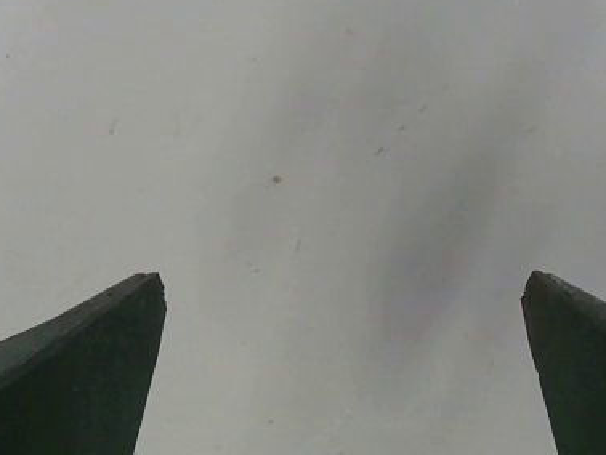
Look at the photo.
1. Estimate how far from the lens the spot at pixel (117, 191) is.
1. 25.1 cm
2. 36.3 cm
2
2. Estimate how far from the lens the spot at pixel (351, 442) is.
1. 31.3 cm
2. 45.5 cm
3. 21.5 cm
1
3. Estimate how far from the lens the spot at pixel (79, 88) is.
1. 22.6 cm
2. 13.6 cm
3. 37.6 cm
3
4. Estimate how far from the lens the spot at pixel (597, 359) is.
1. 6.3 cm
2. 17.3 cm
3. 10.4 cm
3
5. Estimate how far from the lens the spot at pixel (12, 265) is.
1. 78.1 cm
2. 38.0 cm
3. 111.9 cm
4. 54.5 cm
2
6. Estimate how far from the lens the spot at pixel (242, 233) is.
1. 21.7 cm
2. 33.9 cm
2
